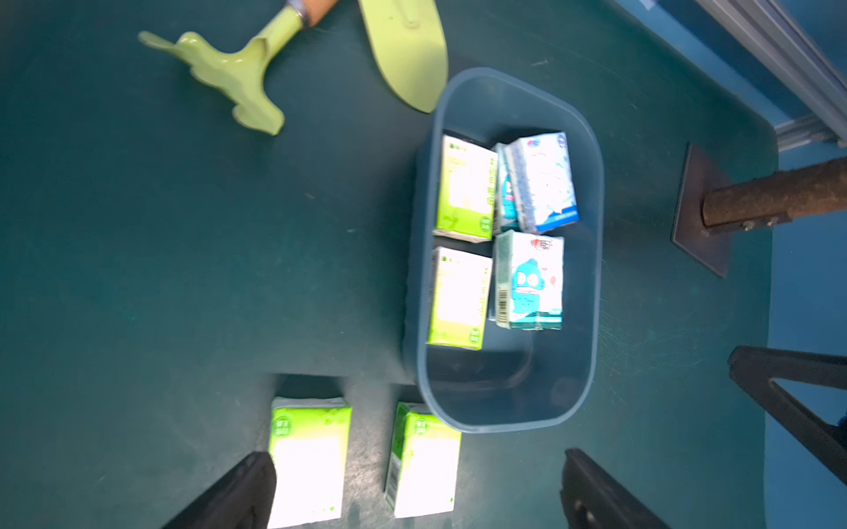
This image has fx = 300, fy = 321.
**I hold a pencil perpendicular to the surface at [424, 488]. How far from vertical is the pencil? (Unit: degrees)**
2

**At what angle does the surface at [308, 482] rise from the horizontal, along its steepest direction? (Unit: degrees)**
2

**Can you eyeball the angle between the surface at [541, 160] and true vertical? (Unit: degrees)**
85

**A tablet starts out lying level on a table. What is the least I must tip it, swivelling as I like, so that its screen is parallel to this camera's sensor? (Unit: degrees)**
24

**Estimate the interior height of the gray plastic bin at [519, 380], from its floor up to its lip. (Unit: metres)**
0.06

